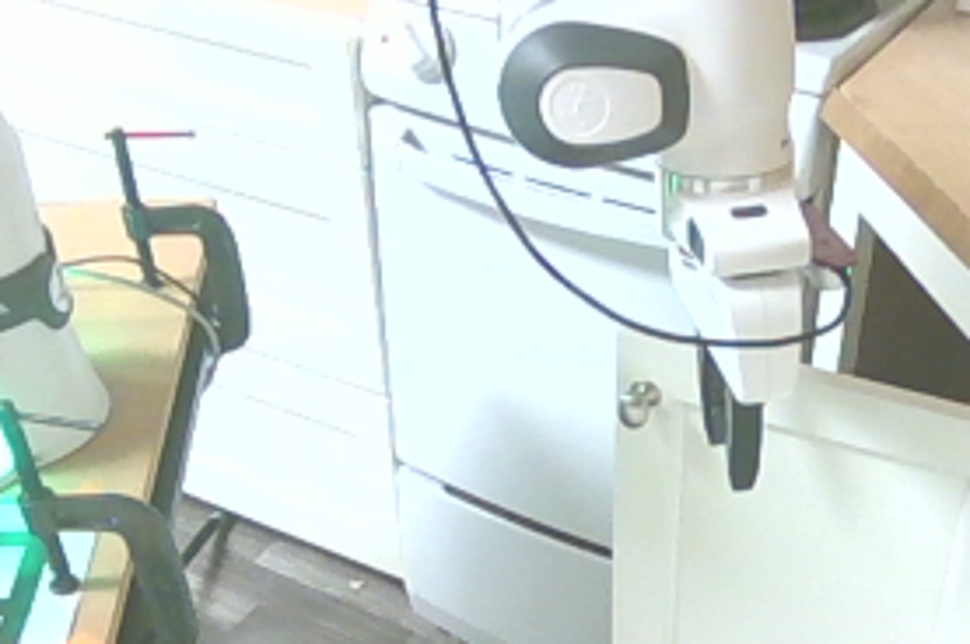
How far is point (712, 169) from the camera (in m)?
0.82
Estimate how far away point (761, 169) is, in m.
0.83
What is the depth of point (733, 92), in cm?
79.3
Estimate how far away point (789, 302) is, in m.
0.81
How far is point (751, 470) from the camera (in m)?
0.94
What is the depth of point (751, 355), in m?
0.82
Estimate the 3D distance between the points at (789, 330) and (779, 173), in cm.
9.8
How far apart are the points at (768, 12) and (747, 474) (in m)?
0.31
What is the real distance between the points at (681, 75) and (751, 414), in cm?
23.2
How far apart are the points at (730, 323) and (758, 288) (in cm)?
2.6
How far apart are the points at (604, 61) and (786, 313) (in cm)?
17.8
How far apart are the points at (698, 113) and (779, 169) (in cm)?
6.3
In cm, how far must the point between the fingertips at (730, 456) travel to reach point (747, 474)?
3.3
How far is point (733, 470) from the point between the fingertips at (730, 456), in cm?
3.5
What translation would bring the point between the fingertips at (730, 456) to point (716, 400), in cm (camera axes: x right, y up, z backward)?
-1.0, 4.0, -0.3
